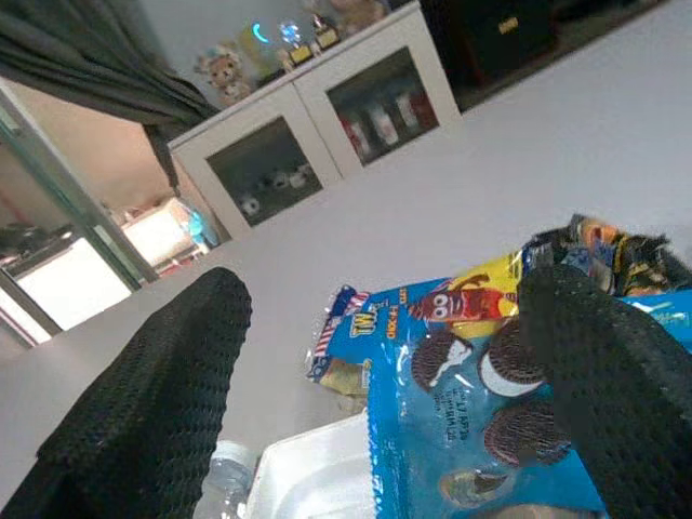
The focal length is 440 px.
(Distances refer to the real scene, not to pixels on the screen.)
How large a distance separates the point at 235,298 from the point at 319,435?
149mm

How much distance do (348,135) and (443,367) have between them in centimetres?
98.7

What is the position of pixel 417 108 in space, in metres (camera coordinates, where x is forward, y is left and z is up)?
(1.092, -0.170, 0.379)

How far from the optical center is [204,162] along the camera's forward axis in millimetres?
1064

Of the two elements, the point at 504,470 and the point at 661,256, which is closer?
the point at 504,470

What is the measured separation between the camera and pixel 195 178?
3.538 ft

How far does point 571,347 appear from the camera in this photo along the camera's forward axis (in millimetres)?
81

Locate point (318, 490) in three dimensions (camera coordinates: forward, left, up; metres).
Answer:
(0.201, 0.014, -0.105)

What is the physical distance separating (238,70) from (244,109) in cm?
25.4

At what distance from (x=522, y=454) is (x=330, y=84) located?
101.0cm

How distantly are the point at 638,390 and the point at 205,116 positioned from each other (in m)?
1.40

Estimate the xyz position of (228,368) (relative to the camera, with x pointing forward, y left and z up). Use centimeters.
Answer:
(8.9, 2.5, -2.2)

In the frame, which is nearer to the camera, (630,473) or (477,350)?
(630,473)

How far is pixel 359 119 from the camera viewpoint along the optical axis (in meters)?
1.09

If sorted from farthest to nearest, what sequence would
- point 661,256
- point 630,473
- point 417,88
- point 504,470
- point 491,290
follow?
point 417,88 → point 491,290 → point 661,256 → point 504,470 → point 630,473

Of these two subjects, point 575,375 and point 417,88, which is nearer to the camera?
point 575,375

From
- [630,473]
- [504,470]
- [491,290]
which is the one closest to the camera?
[630,473]

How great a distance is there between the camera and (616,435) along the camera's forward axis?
0.221 ft

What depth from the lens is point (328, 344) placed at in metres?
0.27

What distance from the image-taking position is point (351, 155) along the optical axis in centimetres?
110.1

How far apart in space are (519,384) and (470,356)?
0.071ft

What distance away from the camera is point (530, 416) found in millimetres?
142

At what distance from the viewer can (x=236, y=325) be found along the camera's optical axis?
95 mm
